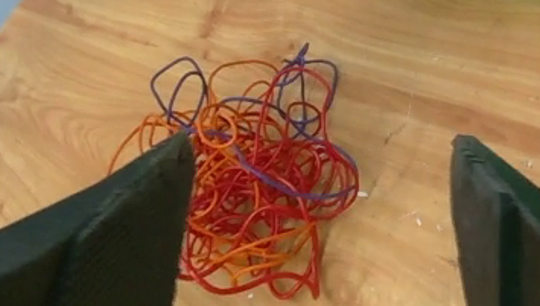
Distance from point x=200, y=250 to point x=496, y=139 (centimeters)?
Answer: 16.6 cm
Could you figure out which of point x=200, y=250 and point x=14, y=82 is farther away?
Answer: Point x=14, y=82
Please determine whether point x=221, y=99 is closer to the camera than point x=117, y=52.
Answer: Yes
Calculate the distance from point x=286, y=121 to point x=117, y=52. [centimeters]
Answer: 22.4 cm
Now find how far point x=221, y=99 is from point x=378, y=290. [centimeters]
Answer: 18.3 cm
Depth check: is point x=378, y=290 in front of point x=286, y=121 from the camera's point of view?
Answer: Yes
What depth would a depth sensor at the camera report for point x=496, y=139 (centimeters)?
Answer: 30.5 cm
